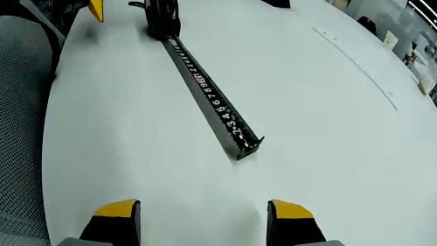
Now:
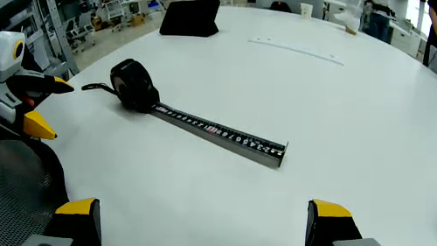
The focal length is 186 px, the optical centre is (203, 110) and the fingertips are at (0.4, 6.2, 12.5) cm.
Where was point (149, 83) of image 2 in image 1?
[175, 13]
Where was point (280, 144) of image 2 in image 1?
[255, 136]
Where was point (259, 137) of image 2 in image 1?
[239, 113]
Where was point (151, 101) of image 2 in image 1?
[170, 31]
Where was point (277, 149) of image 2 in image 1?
[246, 138]
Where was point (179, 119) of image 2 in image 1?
[180, 56]
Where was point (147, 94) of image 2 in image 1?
[169, 22]
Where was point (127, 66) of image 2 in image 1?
out of view
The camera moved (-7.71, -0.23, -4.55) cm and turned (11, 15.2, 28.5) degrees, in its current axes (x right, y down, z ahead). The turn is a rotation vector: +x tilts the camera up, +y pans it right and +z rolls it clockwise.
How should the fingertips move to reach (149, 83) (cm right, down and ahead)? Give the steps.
Same point in image 1: (175, 13)
Lens distortion: too large to triangulate
Depth by eye: about 30.2 cm
Right of the camera: about -9.1 cm
Down from the camera: about -4.5 cm
Offset = (right, down, depth) - fingertips = (-9.1, -4.5, 30.2) - (0.4, 6.2, 12.5) = (-9.5, -10.7, 17.7) cm
Between the fingers? no
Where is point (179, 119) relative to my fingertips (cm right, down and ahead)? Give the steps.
Same point in image 1: (180, 56)
Lens distortion: small
With the camera's turn undone = (180, 56) rotated by (-11, -15.2, -28.5) degrees = (114, 120)
Shift in x = 114 - 179 = -65 px
Pixels from centre = 114 - 203 = -89 px
Depth = (focal length * move right - pixels from centre * move ahead) / shift = (186 * (-7.71) - (-89) * (-4.55)) / (-65) = (-1434.06 - 404.95) / (-65) = -1839.01 / (-65) = 28.3 cm
Right of the camera = (x - centre x) * depth / focal length = (179 - 203) * 28.3 / 186 = -3.7 cm
Down from the camera = (y - centre y) * depth / focal length = (119 - 110) * 28.3 / 186 = 1.4 cm
Offset = (right, down, depth) - fingertips = (-3.7, 1.4, 28.3) - (0.4, 6.2, 12.5) = (-4.1, -4.8, 15.8) cm
Between the fingers? no
